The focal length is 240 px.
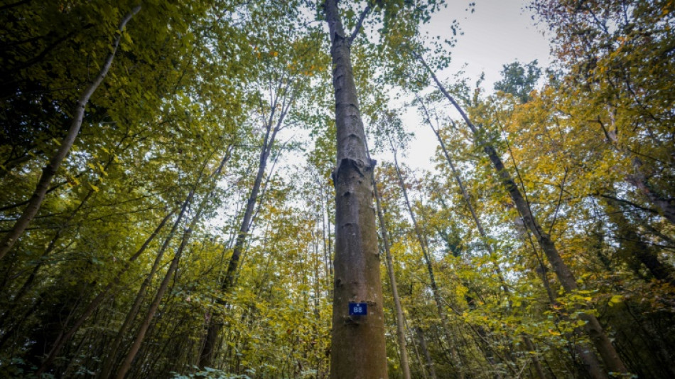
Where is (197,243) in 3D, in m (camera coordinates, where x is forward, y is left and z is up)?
(4.76, 2.81, -1.09)

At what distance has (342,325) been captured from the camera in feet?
3.70

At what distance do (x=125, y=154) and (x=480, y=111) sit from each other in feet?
36.5

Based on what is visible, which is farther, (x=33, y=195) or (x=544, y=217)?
(x=544, y=217)

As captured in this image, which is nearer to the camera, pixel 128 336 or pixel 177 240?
pixel 177 240

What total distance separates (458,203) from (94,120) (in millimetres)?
11171

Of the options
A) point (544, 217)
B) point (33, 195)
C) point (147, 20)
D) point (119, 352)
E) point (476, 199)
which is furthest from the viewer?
point (476, 199)

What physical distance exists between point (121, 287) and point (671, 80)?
10.2m

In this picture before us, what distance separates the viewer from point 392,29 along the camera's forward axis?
504 cm

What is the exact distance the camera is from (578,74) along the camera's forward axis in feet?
18.6

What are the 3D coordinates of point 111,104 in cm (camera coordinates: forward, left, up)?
(304, 291, 109)

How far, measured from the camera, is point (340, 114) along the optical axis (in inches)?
80.4

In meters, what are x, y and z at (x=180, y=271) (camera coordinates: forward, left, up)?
(4.65, 3.08, -1.62)

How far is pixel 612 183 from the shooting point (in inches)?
243

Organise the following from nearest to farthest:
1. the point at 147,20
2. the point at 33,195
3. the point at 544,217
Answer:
the point at 33,195 → the point at 147,20 → the point at 544,217

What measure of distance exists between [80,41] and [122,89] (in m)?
0.54

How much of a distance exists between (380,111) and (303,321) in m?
7.68

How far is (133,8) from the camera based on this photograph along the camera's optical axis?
2.28 m

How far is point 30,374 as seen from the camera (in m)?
4.48

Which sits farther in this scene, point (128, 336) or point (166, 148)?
point (128, 336)

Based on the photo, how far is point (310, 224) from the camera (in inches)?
469

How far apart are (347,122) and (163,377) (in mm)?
7546

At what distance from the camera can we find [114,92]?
2.88 meters
